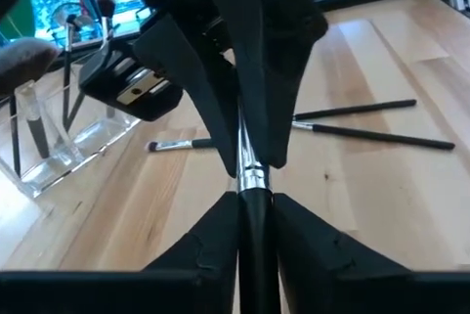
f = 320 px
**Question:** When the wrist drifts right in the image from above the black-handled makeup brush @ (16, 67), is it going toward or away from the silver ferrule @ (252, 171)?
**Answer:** toward

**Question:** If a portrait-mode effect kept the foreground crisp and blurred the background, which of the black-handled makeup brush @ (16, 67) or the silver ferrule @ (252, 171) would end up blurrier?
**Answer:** the black-handled makeup brush

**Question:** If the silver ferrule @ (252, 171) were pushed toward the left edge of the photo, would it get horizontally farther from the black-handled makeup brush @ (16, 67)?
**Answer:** no

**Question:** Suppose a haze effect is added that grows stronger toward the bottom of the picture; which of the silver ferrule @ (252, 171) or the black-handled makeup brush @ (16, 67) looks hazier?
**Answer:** the silver ferrule

